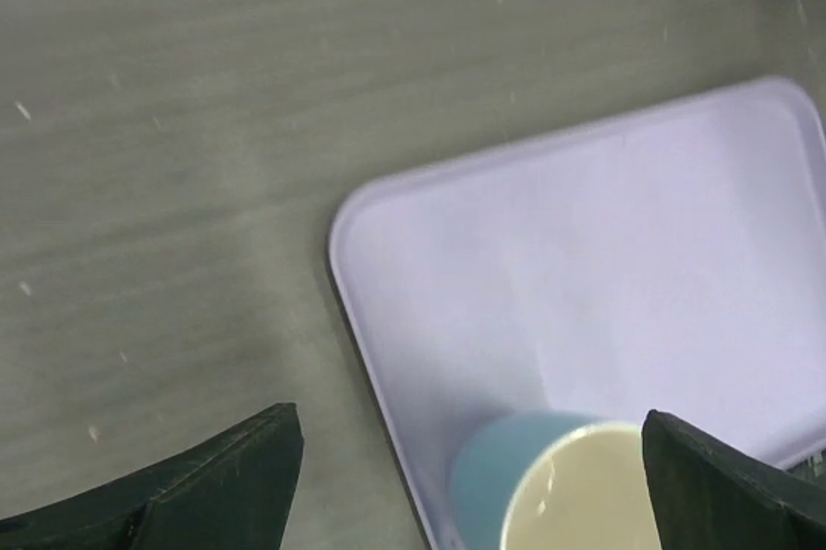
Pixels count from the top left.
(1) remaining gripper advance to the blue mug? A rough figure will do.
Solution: That'd be 2 cm.
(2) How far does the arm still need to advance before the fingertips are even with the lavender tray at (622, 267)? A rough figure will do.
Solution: I'd say 16 cm.
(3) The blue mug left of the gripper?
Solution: No
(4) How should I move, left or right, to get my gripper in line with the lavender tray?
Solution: Right!
